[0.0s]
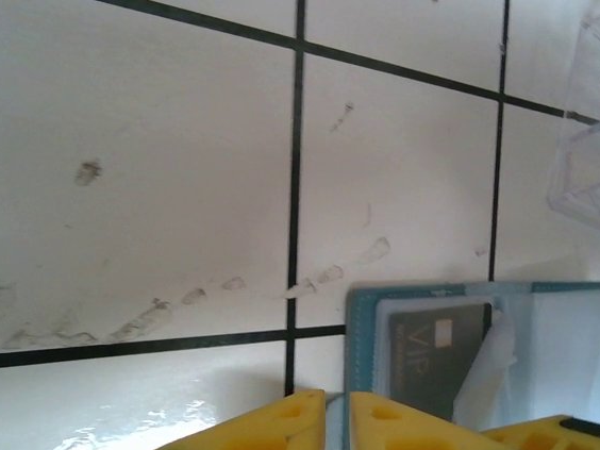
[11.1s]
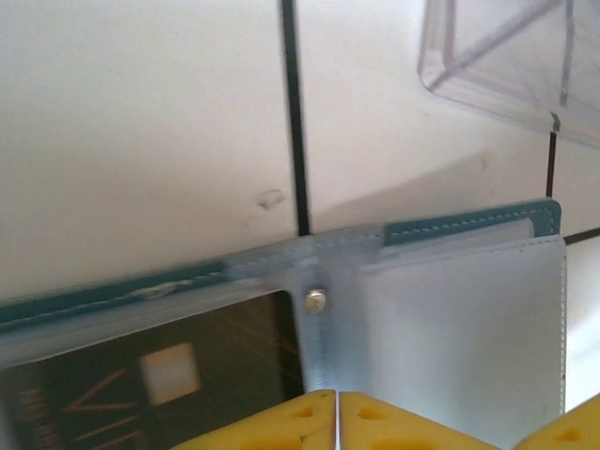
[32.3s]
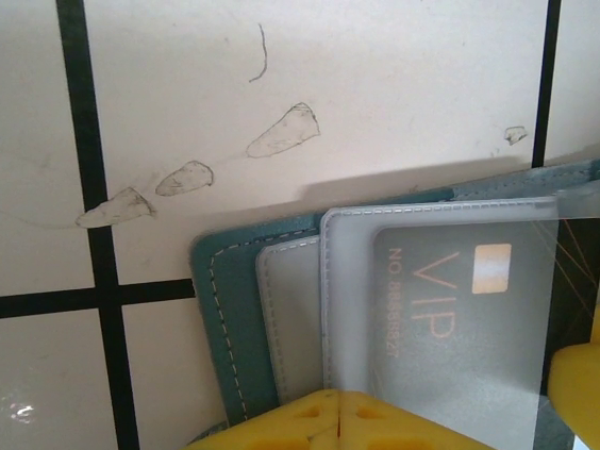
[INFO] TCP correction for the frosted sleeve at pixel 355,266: Right 0 centimeters / up 3 centimeters.
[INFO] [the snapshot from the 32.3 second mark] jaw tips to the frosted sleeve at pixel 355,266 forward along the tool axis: 1 centimeter.
